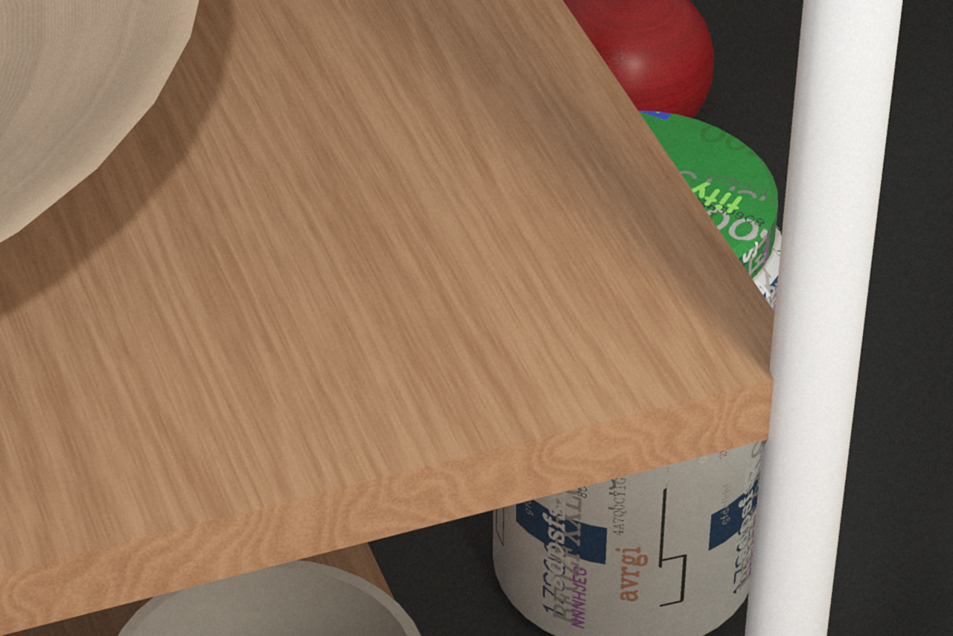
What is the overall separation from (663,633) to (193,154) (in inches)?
12.82

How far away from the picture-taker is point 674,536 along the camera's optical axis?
76.8 centimetres

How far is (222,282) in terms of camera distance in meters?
0.478

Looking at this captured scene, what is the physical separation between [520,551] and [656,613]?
41 millimetres

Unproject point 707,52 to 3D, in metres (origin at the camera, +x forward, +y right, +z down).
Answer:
(0.957, 0.077, -0.088)

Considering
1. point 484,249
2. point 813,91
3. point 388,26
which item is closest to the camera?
point 813,91

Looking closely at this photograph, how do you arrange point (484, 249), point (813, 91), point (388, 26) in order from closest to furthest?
1. point (813, 91)
2. point (484, 249)
3. point (388, 26)

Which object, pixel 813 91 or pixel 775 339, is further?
pixel 775 339

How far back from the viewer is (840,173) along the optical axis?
42.7 centimetres

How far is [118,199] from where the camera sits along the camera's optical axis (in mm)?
495

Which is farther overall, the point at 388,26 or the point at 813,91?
the point at 388,26

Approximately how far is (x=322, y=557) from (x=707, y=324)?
0.358 meters

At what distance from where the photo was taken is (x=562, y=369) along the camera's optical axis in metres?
0.462

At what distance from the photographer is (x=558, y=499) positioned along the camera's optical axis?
76.5 cm

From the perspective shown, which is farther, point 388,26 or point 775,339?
point 388,26

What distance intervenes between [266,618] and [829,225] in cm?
29.2

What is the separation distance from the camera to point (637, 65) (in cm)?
94.0

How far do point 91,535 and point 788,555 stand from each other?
0.395 ft

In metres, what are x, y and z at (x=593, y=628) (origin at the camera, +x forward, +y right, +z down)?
(0.791, 0.032, 0.085)

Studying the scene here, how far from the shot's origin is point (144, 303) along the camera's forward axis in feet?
1.556

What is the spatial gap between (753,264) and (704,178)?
2.9 cm

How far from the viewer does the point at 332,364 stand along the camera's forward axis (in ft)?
1.519

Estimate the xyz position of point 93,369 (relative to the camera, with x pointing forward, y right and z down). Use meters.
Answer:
(0.462, -0.062, 0.008)
